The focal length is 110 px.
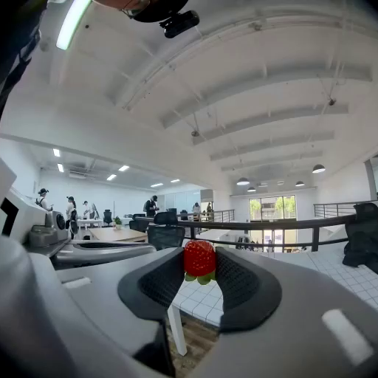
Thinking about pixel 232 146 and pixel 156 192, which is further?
pixel 156 192

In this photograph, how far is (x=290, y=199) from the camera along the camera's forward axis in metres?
4.834

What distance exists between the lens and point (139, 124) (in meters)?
2.499

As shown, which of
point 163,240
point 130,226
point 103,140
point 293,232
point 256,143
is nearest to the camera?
point 163,240

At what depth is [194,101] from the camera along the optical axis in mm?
2317

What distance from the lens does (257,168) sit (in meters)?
5.642

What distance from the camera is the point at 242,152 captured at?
4.385 m

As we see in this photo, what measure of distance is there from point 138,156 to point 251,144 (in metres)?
4.236

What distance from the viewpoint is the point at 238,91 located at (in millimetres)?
1788

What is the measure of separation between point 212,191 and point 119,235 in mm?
4811

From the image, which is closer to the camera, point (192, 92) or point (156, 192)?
point (192, 92)

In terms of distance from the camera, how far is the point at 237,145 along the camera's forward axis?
4284 mm

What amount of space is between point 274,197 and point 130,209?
8523mm

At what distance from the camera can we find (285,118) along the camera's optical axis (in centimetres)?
223.6

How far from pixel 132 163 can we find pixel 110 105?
1392 mm

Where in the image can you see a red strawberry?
[200,261]

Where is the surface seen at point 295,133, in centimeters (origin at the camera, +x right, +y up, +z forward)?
(389.6, 212.8, 280.8)

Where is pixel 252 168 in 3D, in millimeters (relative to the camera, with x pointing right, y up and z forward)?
(3697, 1206, 5804)
